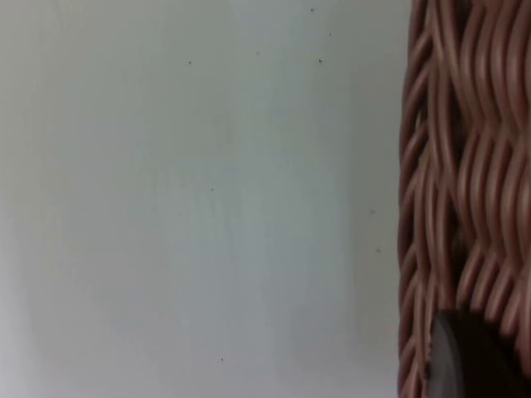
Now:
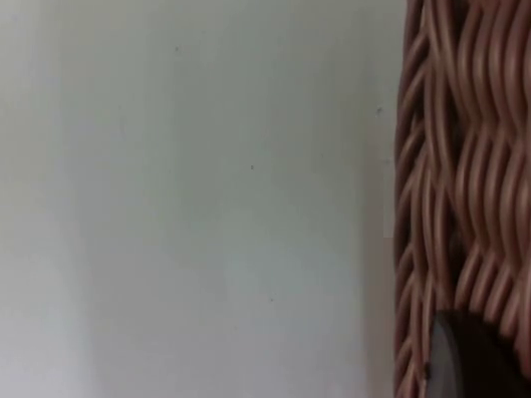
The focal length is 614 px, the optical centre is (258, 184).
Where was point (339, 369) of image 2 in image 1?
[280, 250]
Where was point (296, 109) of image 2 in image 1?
[230, 4]
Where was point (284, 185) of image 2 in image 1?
[222, 78]
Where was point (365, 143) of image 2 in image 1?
[299, 38]
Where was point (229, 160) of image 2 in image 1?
[167, 53]
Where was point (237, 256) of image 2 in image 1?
[179, 145]
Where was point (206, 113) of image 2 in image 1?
[141, 7]
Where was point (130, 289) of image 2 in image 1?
[78, 175]
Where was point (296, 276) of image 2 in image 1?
[237, 164]
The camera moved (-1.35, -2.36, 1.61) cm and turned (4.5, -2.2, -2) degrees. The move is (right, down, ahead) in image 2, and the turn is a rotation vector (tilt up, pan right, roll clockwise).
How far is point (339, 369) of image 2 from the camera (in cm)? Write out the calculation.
In image 1: (280, 250)
Lens distortion: small
Without the rotation = (280, 250) rotated by (-4.5, 2.2, 2) degrees = (301, 301)
Parallax in y = 301 - 369 = -68 px
Pixels from centre = 301 - 184 = 117 px
Depth = (focal length × move down - pixels from centre × move ahead) / parallax = (614 × (-2.36) - 117 × 1.61) / (-68) = (-1449.04 - 188.37) / (-68) = -1637.41 / (-68) = 24.1 cm
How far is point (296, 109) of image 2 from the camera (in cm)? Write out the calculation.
In image 1: (230, 4)
Lens distortion: small
Without the rotation = (230, 4) rotated by (-4.5, 2.2, 2) degrees = (259, 55)
Parallax in y = 55 - 109 = -54 px
Pixels from centre = 55 - 184 = -129 px
Depth = (focal length × move down - pixels from centre × move ahead) / parallax = (614 × (-2.36) - (-129) × 1.61) / (-54) = (-1449.04 - (-207.69)) / (-54) = -1241.35 / (-54) = 23.0 cm
